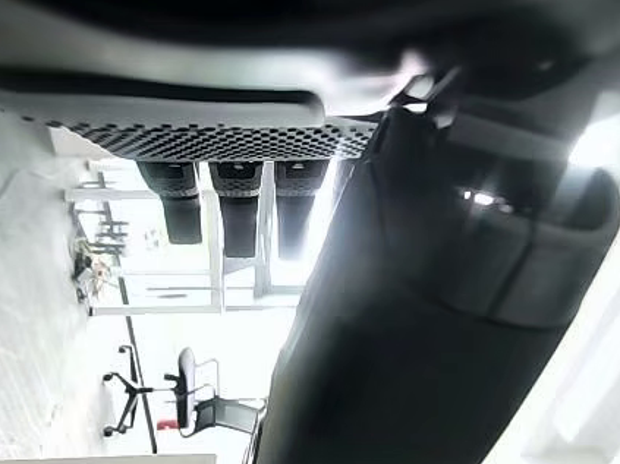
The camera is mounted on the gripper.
What's the range from the camera to point (403,109)?
A. 3.1 cm B. 6.8 cm
B.
In terms of distance to the camera, which is greater: point (44,103) or point (310,147)?
A. point (310,147) B. point (44,103)
A.
Camera-to-point (504,315) range?
A. 3.1 cm B. 1.5 cm C. 0.7 cm D. 6.6 cm
D.
So how far away from us is point (482,103) in this picture?
A. 6.4 cm B. 3.5 cm C. 1.9 cm
A.
What depth does the camera see point (474,259) at?
A. 12.7 cm B. 3.2 cm C. 6.4 cm
C.
Would point (378,300) be more than 5 cm from the camera in this shot?
A. No B. Yes
B.
